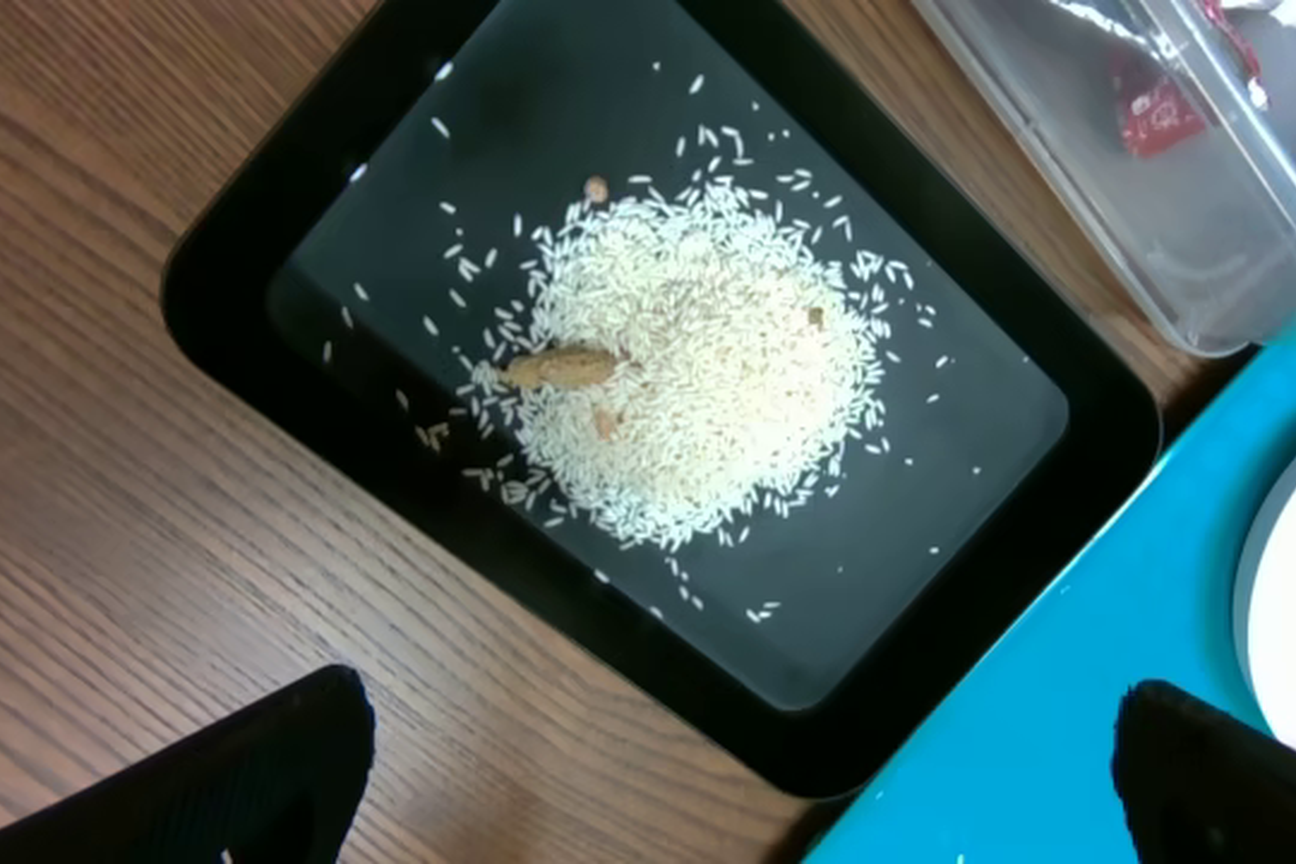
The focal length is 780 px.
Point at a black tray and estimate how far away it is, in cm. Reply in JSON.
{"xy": [901, 567], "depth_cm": 30.0}
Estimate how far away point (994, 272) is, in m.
0.259
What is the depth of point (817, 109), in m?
0.251
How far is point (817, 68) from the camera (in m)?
0.231
